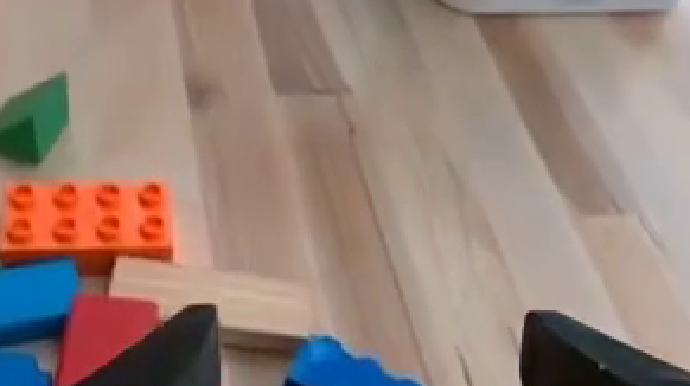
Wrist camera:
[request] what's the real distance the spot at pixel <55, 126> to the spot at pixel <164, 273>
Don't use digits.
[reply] Nine centimetres
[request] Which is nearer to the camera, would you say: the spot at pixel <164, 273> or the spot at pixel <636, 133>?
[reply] The spot at pixel <164, 273>
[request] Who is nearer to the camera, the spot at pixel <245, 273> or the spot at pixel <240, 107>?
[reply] The spot at pixel <245, 273>
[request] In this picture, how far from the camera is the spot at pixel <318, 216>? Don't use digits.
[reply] Thirty-four centimetres
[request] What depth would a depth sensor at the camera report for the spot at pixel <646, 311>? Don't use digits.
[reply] Thirty-five centimetres
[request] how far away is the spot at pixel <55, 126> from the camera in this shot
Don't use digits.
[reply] Thirty-three centimetres
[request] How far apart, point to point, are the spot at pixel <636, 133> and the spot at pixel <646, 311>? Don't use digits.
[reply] Twelve centimetres
